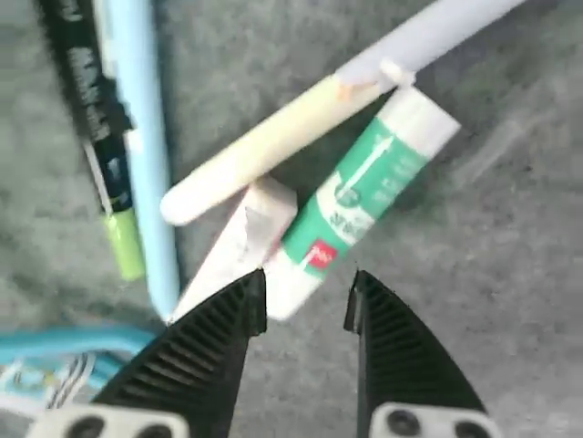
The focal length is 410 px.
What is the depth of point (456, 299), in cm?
15.4
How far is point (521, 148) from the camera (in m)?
0.126
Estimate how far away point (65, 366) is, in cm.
17.4
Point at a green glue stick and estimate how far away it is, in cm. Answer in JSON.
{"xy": [412, 128], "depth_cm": 11.0}
